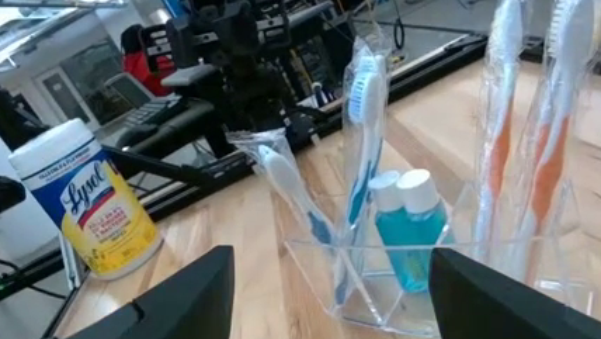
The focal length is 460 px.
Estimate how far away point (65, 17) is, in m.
5.12
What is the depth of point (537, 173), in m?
0.23
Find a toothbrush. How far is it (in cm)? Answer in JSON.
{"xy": [506, 37], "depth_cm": 24.9}
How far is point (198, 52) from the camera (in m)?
0.55
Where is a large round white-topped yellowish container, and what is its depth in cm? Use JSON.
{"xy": [72, 179], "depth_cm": 58.1}
